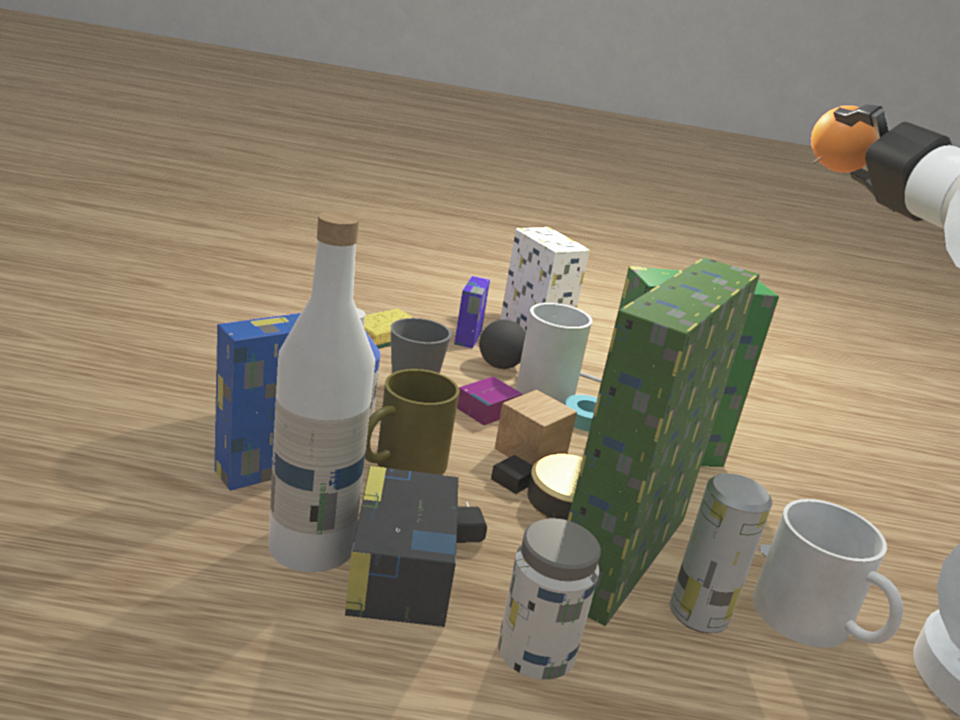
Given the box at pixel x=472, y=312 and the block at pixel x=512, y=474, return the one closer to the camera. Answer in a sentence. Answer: The block is closer.
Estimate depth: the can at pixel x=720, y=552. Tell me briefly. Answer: About 68.0 cm from the camera.
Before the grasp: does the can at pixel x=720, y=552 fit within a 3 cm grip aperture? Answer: No.
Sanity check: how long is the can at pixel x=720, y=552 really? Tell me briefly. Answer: 13.9 cm end to end.
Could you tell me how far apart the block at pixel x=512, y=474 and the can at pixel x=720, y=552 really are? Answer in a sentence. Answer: That's roughly 24.8 cm.
